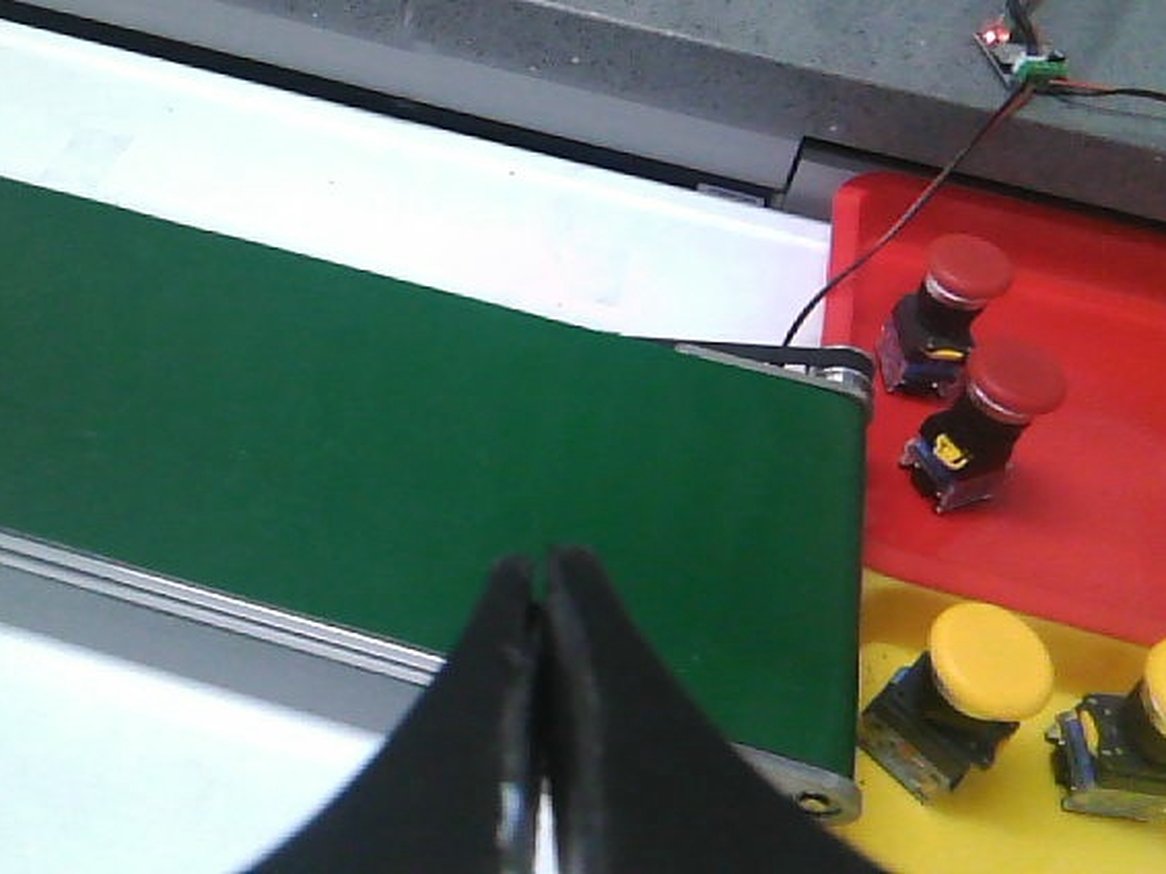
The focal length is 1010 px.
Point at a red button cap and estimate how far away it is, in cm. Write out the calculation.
Pixel: (1016, 378)
Edge pixels: (969, 380), (1064, 380)
Span in pixels = 1064 - 969 = 95 px
Real span ≈ 3.6 cm
Distance from the camera = focal length × real span / span in pixels = 1010 × 3.6 / 95 = 38.3 cm
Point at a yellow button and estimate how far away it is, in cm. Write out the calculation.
Pixel: (991, 666)
Edge pixels: (932, 661), (1049, 661)
Span in pixels = 1049 - 932 = 117 px
Real span ≈ 3.7 cm
Distance from the camera = focal length × real span / span in pixels = 1010 × 3.7 / 117 = 31.9 cm
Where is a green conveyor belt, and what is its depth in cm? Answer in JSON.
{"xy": [242, 419], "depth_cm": 35.6}
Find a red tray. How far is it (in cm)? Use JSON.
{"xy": [1088, 539], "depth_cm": 44.5}
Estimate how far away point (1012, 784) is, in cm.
37.2
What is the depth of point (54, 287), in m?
0.387
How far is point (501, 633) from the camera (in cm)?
9.2
